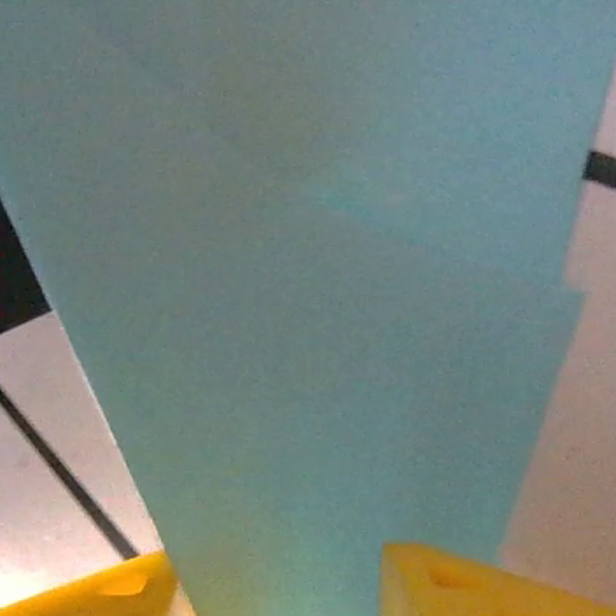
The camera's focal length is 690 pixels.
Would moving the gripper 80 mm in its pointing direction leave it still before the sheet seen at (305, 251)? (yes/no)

no

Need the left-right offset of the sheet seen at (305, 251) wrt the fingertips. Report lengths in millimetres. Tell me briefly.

For the sheet seen at (305, 251): 4 mm to the right.

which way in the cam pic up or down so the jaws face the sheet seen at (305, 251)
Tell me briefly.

Needs to go up.

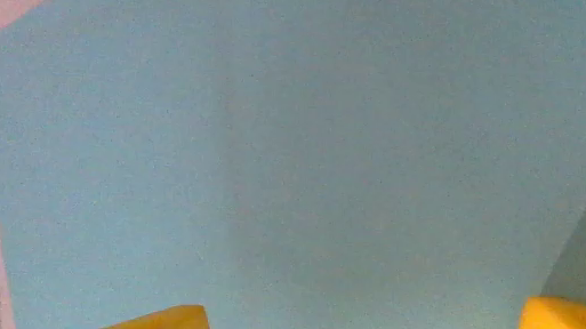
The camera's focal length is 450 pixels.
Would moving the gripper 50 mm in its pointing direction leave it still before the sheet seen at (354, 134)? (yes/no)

no

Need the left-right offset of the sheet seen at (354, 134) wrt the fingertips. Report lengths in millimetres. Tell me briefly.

For the sheet seen at (354, 134): 2 mm to the left.

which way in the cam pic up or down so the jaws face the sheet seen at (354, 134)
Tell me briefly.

Needs to go up.

